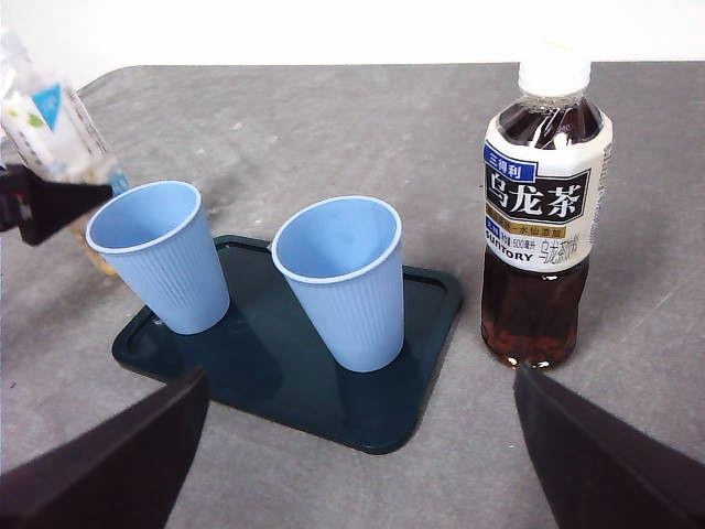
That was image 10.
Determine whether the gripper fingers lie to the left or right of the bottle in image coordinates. left
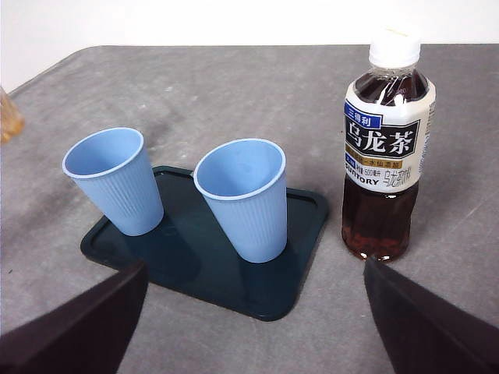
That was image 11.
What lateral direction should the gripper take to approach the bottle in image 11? right
